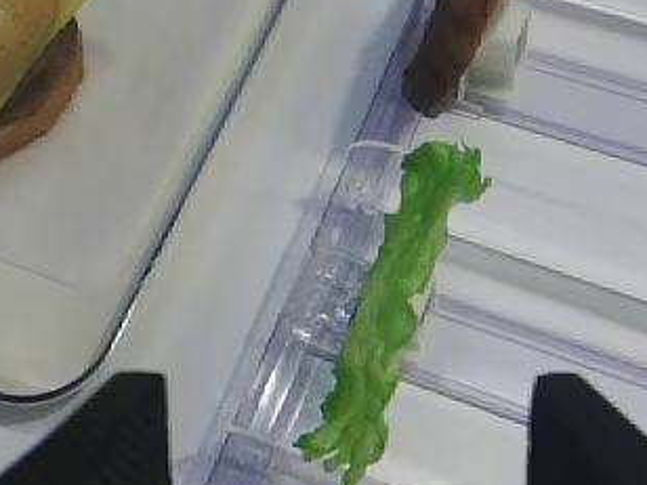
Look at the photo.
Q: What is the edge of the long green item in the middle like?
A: Its edge is ruffled and uneven.
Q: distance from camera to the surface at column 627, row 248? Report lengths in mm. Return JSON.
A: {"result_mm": 382}
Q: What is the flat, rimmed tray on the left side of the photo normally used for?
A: Holding or carrying items
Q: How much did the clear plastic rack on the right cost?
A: The photo can't show what the clear plastic rack cost.
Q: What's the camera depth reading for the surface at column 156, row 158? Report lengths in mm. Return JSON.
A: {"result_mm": 409}
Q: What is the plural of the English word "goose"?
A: Geese
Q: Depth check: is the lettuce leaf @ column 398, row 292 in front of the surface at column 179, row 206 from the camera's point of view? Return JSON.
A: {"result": true}
